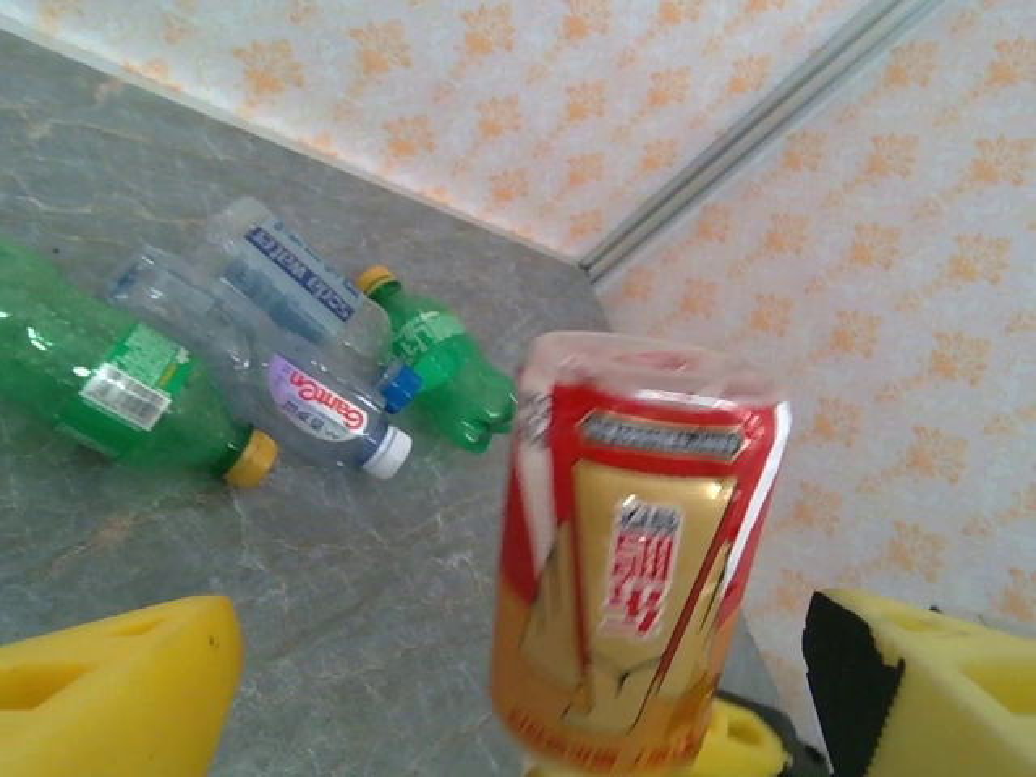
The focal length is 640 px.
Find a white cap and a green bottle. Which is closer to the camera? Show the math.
White cap: pixel (390, 454), depth ≈ 37.9 cm
Green bottle: pixel (94, 373), depth ≈ 26.8 cm
Compare the depths: 26.8 < 37.9
Closer: green bottle
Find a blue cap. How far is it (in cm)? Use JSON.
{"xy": [400, 384], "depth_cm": 41.6}
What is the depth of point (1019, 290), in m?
0.57
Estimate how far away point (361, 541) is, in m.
0.38
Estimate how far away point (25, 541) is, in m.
0.27
